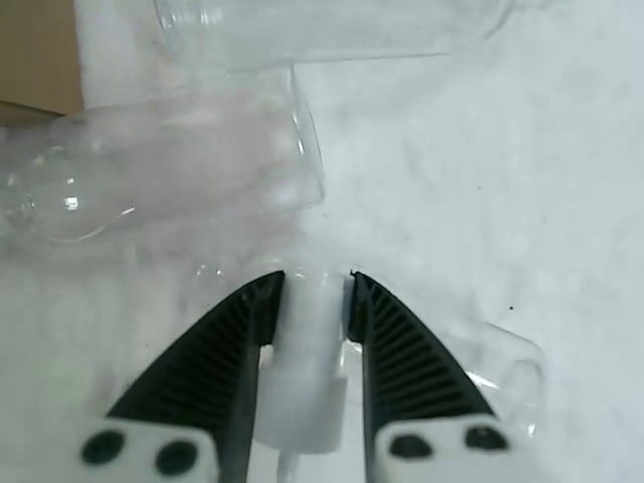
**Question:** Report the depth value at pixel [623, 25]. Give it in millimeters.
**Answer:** 149 mm

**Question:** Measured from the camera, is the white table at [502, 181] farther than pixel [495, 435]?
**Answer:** yep

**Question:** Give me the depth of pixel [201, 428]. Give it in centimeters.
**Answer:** 8.2 cm

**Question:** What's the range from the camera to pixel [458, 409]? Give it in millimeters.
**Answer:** 86 mm

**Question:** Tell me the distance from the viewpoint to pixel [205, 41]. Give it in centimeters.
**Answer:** 15.1 cm

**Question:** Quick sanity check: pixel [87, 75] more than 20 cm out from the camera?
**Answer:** nope

